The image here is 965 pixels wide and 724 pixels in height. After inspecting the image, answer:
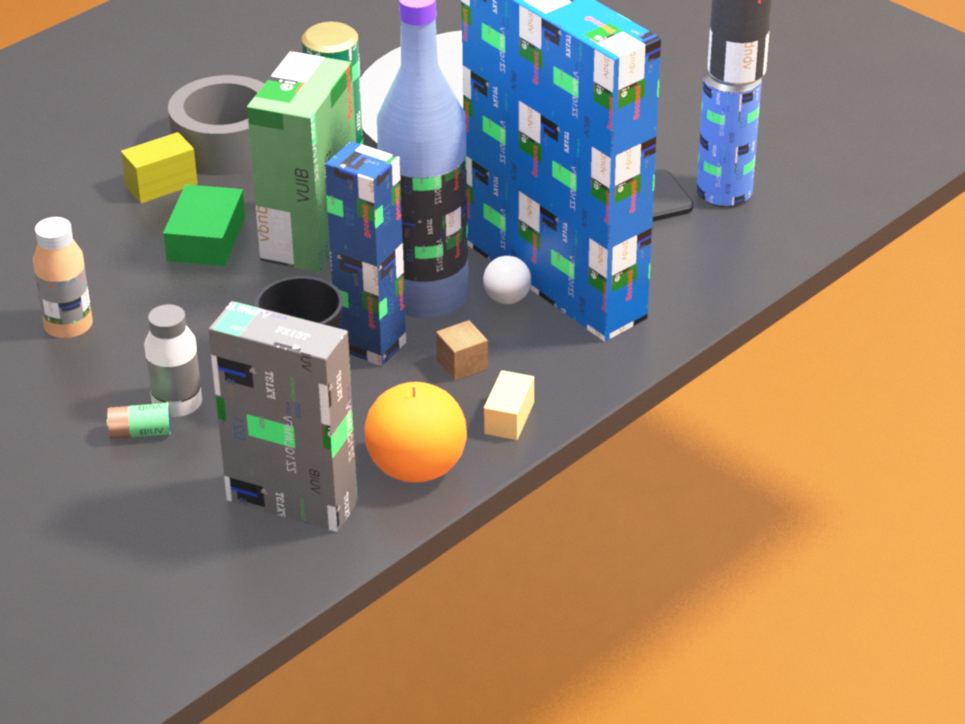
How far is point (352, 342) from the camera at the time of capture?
1931mm

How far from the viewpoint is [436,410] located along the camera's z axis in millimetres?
1772

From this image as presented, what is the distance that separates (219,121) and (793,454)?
0.979 metres

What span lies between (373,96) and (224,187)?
22.4 centimetres

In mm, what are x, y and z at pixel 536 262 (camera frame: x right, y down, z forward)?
(48, -88, 1986)

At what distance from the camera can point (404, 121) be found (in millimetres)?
1864

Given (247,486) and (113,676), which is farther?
(247,486)

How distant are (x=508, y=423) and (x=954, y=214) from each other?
159.7 centimetres

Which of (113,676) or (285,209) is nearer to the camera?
(113,676)

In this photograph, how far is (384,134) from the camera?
187.9cm

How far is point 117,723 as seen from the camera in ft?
5.290

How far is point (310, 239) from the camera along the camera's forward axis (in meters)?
2.015

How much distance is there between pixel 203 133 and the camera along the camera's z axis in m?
2.132

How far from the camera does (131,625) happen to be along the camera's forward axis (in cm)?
168.9

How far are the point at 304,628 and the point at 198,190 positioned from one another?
1.805 ft

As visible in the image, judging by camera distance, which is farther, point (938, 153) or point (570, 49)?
point (938, 153)

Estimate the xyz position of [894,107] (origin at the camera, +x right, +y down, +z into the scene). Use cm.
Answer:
(41.5, -25.6, 224.6)

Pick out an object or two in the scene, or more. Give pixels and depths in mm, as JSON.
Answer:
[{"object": "block", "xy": [204, 225], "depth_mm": 2041}, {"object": "cube", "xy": [461, 350], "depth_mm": 1896}]
